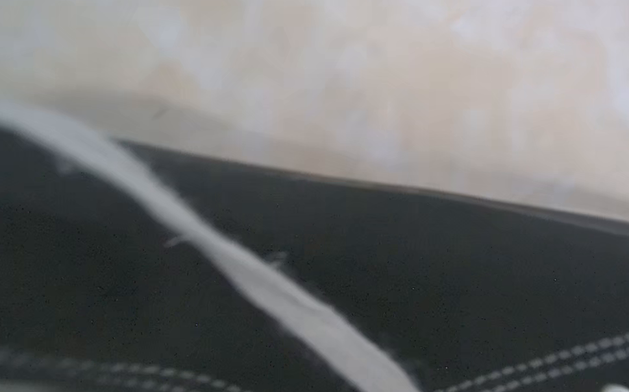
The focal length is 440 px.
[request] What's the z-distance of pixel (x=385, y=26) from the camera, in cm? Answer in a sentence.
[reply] In this image, the depth of pixel (x=385, y=26) is roughly 12.5 cm.
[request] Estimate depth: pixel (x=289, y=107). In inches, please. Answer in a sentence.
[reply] From where the picture was taken, pixel (x=289, y=107) is about 4.5 in away.
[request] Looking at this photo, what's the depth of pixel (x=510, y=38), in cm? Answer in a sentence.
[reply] The camera sees pixel (x=510, y=38) at a depth of 13.2 cm.
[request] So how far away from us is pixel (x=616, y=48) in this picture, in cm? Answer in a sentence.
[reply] In camera coordinates, pixel (x=616, y=48) has a depth of 14.0 cm.
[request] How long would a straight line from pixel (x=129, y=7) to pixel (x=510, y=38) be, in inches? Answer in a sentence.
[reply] Pixel (x=129, y=7) and pixel (x=510, y=38) are 4.0 in apart.
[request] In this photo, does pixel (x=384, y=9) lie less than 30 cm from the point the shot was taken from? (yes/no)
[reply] yes
